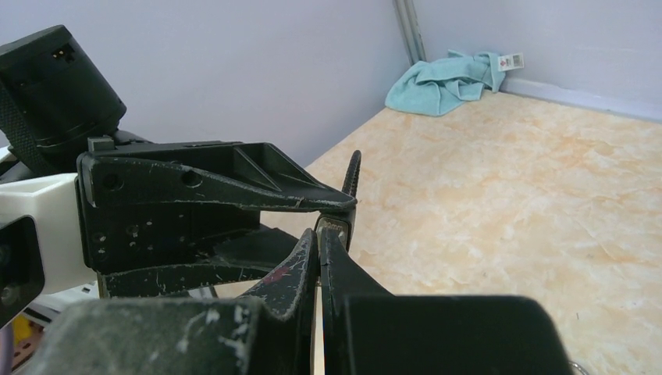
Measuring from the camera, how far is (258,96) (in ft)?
2.404

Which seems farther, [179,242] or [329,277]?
[179,242]

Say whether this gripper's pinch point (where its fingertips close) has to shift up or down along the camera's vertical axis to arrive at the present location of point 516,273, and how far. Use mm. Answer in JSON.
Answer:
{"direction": "down", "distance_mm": 87}

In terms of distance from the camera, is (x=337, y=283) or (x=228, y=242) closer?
(x=337, y=283)

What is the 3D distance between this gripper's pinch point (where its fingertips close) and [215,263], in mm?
66

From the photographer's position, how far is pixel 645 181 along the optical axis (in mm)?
450

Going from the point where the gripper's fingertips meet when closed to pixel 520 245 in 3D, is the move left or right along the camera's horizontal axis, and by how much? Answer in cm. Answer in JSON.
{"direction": "right", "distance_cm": 26.2}

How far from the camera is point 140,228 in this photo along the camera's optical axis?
172 millimetres

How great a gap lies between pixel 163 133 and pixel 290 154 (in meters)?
0.287

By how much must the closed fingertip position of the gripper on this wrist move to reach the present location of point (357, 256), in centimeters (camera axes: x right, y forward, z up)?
(4.8, 40.6, -8.9)

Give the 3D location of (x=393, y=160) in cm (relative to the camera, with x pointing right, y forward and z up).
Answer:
(12.7, 69.6, 6.0)

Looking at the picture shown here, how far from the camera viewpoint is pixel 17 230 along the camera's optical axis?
0.468 ft

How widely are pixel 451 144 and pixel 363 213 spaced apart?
0.225 meters

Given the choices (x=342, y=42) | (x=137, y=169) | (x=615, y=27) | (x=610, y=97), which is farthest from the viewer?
(x=342, y=42)

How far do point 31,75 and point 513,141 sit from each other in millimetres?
644

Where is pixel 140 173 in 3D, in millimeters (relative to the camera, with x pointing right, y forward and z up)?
(-87, 152, 7)

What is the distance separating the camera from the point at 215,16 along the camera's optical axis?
2.076ft

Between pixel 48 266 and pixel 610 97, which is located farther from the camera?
pixel 610 97

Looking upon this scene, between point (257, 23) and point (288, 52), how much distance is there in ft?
0.286

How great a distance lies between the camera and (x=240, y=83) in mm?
705

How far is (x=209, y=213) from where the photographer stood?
198 mm

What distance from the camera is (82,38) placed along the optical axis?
0.548m

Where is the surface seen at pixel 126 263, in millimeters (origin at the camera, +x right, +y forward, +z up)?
(-104, 170, -37)

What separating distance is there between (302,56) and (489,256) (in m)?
0.558

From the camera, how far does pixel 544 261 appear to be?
428 millimetres

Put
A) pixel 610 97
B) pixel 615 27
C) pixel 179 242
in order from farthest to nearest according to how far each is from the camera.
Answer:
pixel 610 97
pixel 615 27
pixel 179 242

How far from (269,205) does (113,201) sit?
0.227 ft
